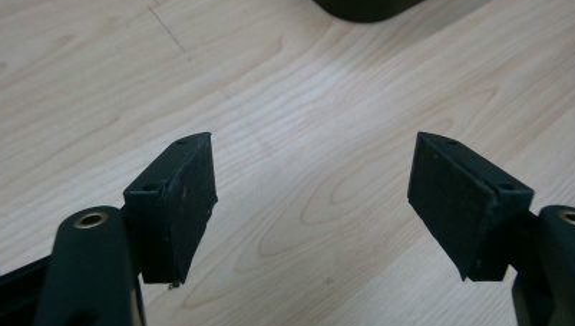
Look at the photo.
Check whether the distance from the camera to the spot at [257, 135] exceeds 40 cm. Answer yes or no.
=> No
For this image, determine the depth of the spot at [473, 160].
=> Close to 8.4 cm.
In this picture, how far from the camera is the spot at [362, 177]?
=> About 19.2 cm.
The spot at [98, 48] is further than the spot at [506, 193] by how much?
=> Close to 16.6 cm.
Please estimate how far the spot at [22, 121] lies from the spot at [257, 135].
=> Best guess: 15.5 cm.
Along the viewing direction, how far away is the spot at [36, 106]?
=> Roughly 21.1 cm from the viewpoint.
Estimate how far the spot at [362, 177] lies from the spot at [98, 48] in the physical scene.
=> The distance is about 21.6 cm.
